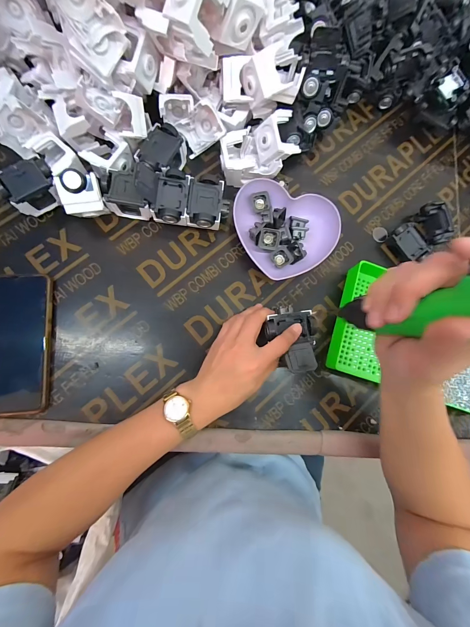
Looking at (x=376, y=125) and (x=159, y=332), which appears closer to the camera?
(x=159, y=332)

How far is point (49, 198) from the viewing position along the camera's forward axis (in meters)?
0.343

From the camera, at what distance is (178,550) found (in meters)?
0.223

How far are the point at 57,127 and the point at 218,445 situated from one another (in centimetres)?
43.4

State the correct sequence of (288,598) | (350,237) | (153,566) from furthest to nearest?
(350,237), (153,566), (288,598)

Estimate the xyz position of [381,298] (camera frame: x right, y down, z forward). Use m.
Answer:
(0.101, -0.010, 0.184)

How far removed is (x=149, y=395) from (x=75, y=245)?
8.55 inches

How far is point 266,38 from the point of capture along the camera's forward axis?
311mm

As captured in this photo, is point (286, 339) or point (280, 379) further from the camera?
point (280, 379)

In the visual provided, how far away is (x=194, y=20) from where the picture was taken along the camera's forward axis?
10.11 inches

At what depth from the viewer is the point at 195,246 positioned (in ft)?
1.196

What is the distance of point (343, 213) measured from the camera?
39.9 cm

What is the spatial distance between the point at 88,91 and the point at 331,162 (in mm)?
336

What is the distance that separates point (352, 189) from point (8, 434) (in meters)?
0.558

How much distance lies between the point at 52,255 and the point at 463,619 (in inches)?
20.72

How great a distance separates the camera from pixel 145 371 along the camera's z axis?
33.4 cm

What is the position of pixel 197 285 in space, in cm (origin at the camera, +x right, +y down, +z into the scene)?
(-5.0, -3.8, 35.7)

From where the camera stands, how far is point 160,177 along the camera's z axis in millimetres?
331

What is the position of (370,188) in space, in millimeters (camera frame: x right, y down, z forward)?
(211, -194, 413)

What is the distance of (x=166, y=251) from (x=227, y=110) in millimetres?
204

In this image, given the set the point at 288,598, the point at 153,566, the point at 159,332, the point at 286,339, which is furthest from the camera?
the point at 159,332

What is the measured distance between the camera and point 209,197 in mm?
335

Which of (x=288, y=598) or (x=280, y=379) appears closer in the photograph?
(x=288, y=598)
